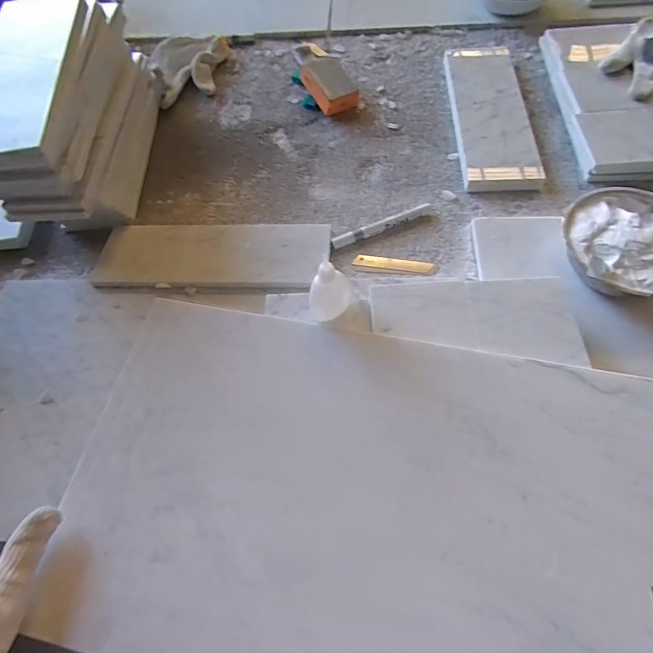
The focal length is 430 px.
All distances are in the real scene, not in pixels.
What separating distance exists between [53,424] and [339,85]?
60.3cm

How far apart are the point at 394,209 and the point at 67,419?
1.558ft

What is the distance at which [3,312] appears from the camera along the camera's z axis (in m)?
0.53

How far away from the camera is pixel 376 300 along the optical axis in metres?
0.46

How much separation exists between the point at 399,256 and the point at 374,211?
0.269 ft

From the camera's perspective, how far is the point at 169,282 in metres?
0.54

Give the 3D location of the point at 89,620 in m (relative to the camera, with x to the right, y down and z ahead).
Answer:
(-0.183, 0.227, 0.333)

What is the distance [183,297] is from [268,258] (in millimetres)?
116

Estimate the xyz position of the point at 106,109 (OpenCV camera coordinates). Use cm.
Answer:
(-27.9, -27.6, 54.8)

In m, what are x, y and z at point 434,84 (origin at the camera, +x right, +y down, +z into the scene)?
(0.174, -0.391, 0.698)

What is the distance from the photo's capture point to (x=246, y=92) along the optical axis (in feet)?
2.37

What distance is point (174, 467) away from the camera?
0.39 m

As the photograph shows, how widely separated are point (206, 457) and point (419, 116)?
0.58 m

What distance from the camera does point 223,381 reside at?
0.42 meters

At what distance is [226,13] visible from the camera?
0.80m

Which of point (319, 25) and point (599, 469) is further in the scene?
point (319, 25)

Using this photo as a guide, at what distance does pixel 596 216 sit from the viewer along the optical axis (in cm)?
48.9

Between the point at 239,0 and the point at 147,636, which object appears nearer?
the point at 147,636

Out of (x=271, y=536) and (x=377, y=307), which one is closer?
(x=271, y=536)

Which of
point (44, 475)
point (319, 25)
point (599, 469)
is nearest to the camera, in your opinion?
point (599, 469)

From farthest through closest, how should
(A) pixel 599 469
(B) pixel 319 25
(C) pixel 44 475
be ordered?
(B) pixel 319 25, (C) pixel 44 475, (A) pixel 599 469

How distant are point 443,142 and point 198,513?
58.6 centimetres

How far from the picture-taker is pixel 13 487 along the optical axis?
439mm
